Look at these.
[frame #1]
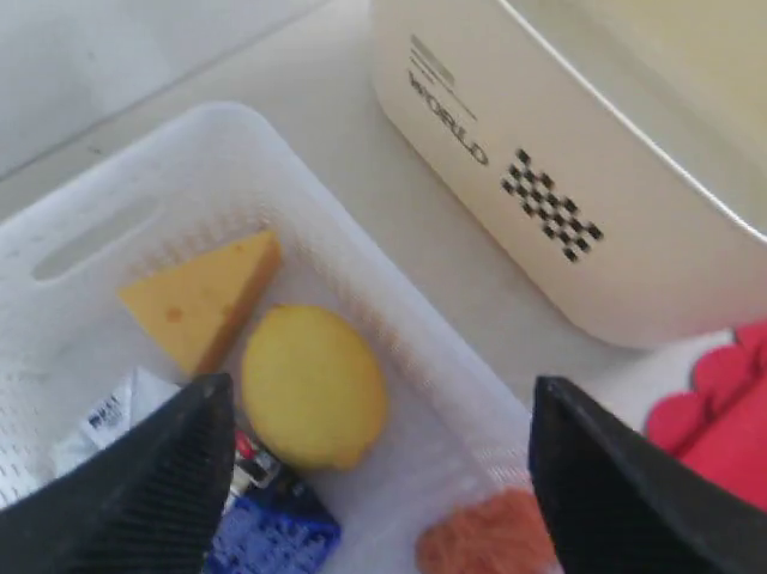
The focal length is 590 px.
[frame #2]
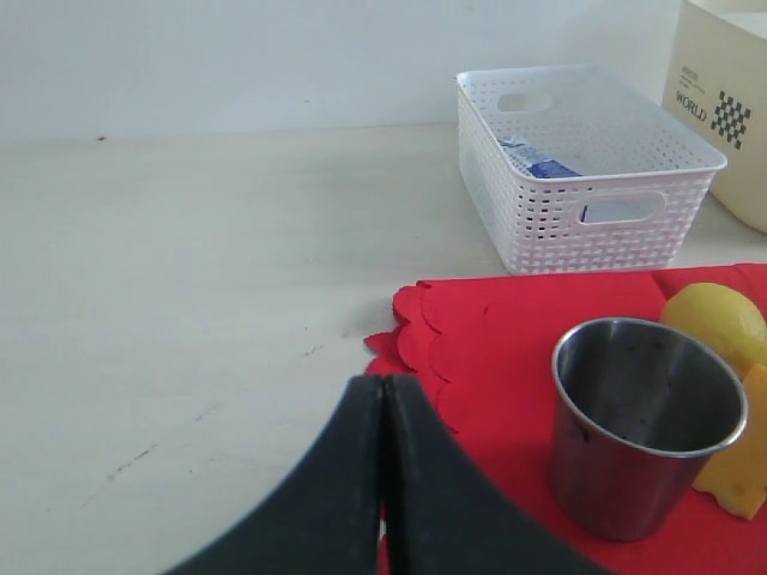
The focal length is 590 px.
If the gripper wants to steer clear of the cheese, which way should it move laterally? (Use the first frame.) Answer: right
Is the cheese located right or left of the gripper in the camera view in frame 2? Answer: right
